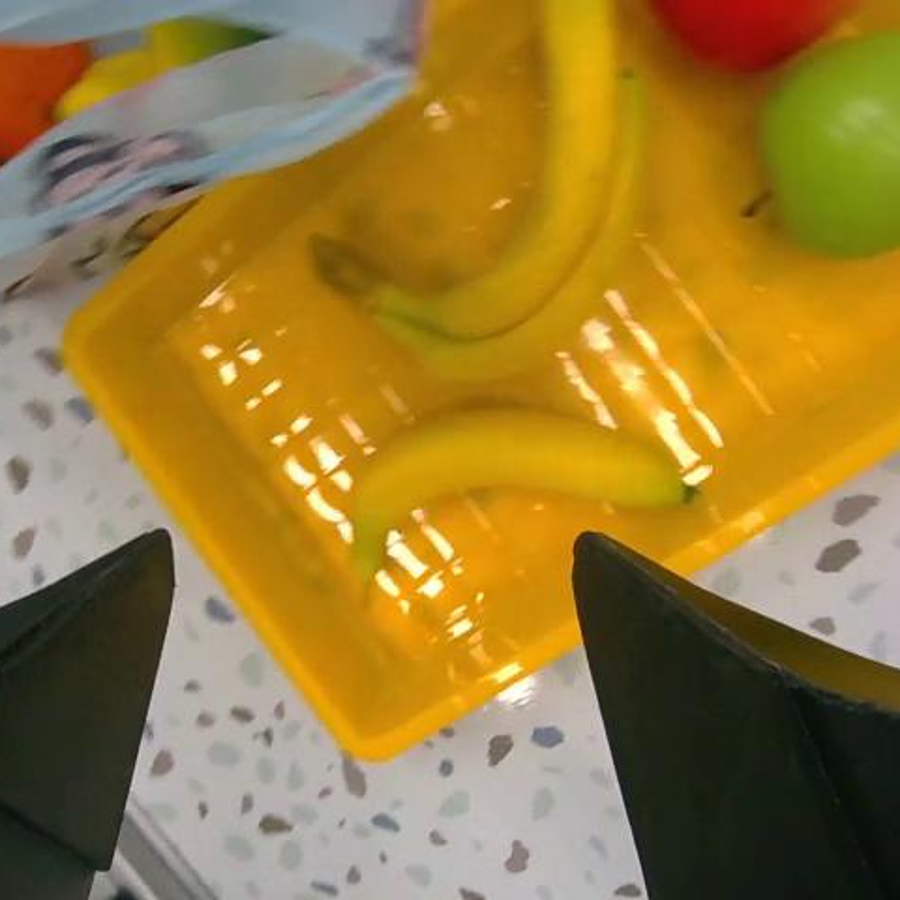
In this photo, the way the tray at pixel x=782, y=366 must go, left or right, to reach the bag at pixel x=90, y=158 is left.
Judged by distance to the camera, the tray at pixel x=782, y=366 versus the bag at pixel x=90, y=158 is farther.
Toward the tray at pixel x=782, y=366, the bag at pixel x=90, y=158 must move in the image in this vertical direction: down.
